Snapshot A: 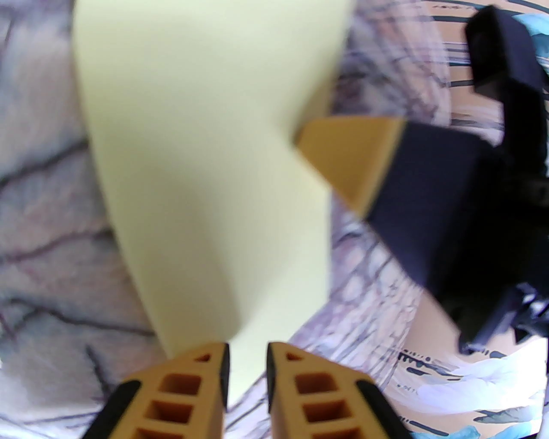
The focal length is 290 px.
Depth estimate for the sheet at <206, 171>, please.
About 3.4 in
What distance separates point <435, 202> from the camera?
About 3.0 in
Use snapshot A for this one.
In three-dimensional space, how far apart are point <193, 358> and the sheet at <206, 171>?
About 2.2 in
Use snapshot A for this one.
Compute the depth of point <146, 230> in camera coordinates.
About 3.0 in
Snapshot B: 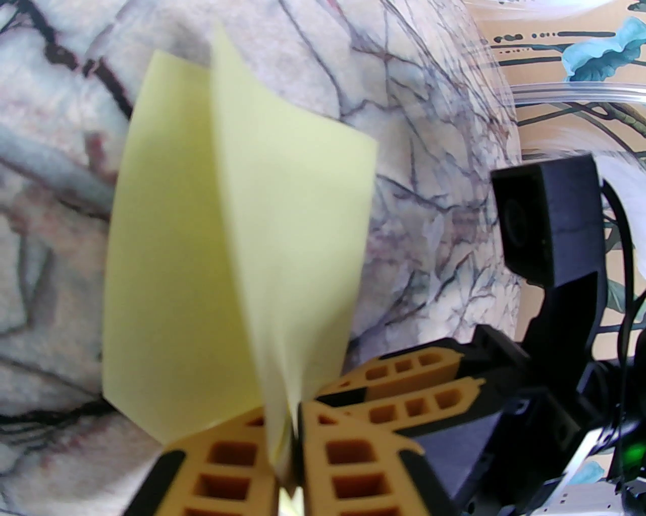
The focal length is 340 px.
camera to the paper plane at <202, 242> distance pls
About 3.5 in
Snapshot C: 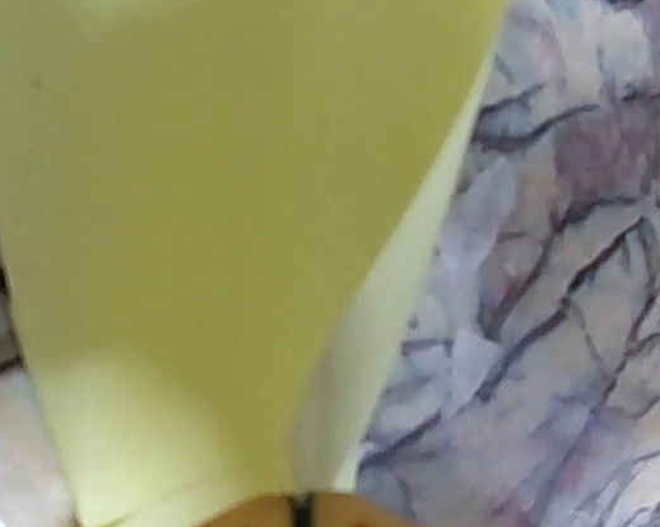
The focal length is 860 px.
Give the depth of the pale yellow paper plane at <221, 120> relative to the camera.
About 4.9 in
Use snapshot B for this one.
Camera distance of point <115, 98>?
About 2.8 in
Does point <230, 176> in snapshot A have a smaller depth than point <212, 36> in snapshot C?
Yes
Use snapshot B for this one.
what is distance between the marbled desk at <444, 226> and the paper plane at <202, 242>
About 7.1 in
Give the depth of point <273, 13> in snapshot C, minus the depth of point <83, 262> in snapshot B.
2.1 in
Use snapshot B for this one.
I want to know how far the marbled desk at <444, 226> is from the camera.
About 8.4 in
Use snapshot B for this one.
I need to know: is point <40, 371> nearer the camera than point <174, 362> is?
Yes
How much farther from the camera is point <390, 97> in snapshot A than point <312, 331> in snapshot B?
2.1 in
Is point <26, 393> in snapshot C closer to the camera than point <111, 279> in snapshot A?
No
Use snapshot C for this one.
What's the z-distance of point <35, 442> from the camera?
About 4.6 in
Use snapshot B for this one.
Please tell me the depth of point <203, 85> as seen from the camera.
About 3.5 in
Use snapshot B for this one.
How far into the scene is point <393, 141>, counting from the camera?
About 6.4 in
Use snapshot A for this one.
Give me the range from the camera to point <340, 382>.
About 2.4 in
